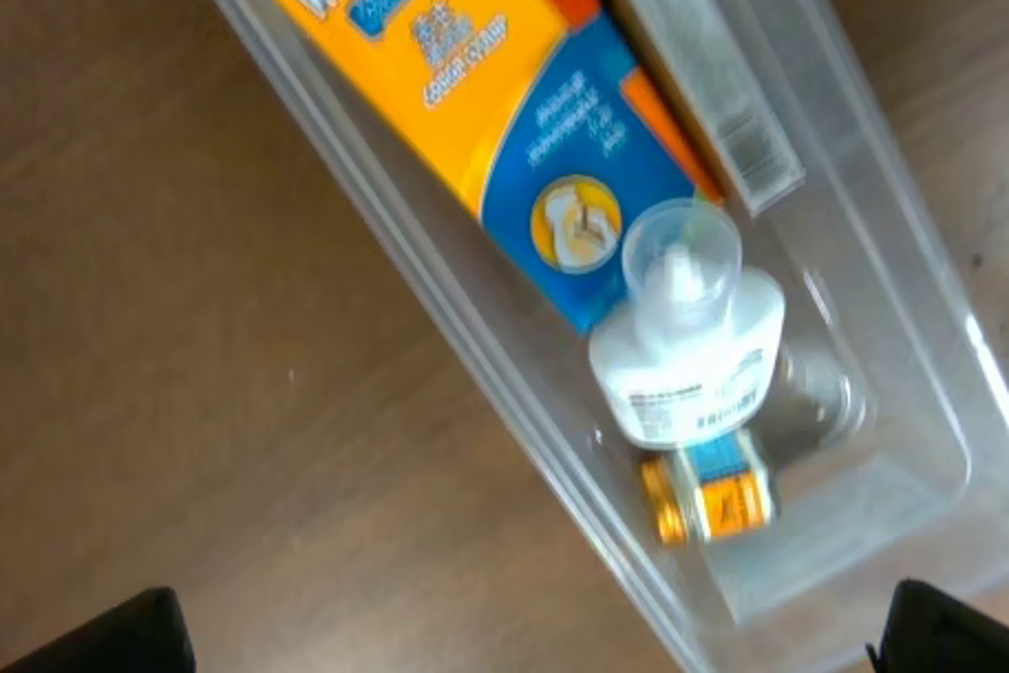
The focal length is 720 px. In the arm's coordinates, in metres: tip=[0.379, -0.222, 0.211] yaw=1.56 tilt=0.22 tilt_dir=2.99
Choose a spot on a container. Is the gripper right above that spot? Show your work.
Container: pixel (910, 482)
Where the gripper would land: (527, 371)
Error right in the picture ≈ 0.153 m
Error up in the picture ≈ -0.053 m
Picture right, in the arm's axes = (cos(yaw), sin(yaw)) = (cos(1.56), sin(1.56)) = (0.011, 1.000)
Picture up, in the arm's axes = (-sin(yaw), cos(yaw)) = (-1.000, 0.011)
Move = error right × picture right + error up × picture up = 0.153 × (0.011, 1.000) + (-0.053) × (-1.000, 0.011) = (0.055, 0.152) m
New position = tip + move = (0.379, -0.222) + (0.055, 0.152) = (0.434, -0.070) m
Length of the move = √(0.055² + 0.152²) = 0.162 m
Lined up (within 0.02 m)? 0.162 ≥ 0.02, so no
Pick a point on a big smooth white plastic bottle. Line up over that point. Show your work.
Big smooth white plastic bottle: pixel (685, 345)
Where the gripper would land: (527, 371)
Error right in the picture ≈ 0.046 m
Error up in the picture ≈ 0.013 m
Picture right, in the arm's axes = (cos(yaw), sin(yaw)) = (cos(1.56), sin(1.56)) = (0.011, 1.000)
Picture up, in the arm's axes = (-sin(yaw), cos(yaw)) = (-1.000, 0.011)
Move = error right × picture right + error up × picture up = 0.046 × (0.011, 1.000) + 0.013 × (-1.000, 0.011) = (-0.012, 0.046) m
New position = tip + move = (0.379, -0.222) + (-0.012, 0.046) = (0.367, -0.176) m
Length of the move = √((-0.012)² + 0.046²) = 0.048 m
Lined up before moving (within 0.02 m)? 0.048 ≥ 0.02, so no
